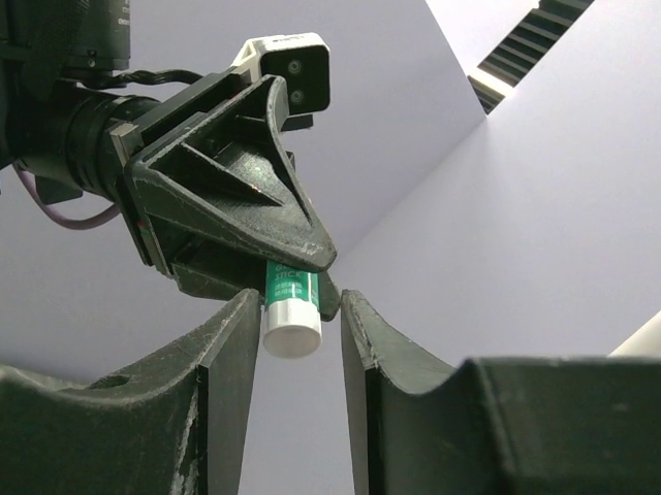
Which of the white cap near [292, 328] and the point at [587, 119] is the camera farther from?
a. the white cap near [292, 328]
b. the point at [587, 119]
b.
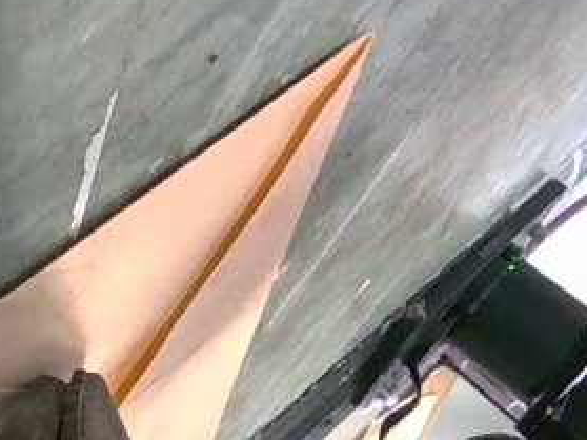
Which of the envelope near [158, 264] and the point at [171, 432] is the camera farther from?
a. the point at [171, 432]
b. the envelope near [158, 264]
a.
